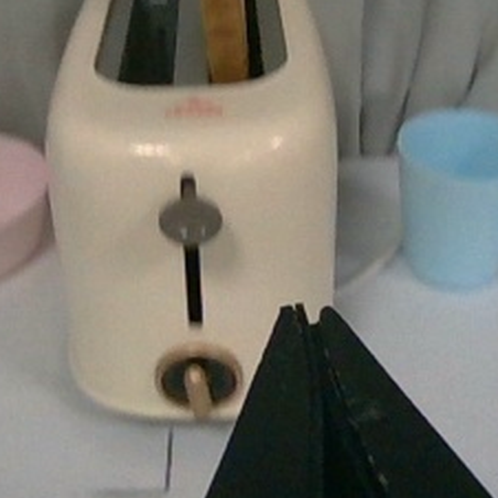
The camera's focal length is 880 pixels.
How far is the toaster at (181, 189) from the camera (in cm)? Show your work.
Real size ~ 12.1 cm
Edge pixels: (51, 189), (336, 189)
Apparent size = 336 - 51 = 285 px
Distance from the camera = focal length * real size / apparent size = 880 * 12.1 / 285 = 37.4 cm
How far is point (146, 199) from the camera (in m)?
0.35
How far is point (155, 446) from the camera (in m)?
0.41
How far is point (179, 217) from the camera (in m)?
0.34
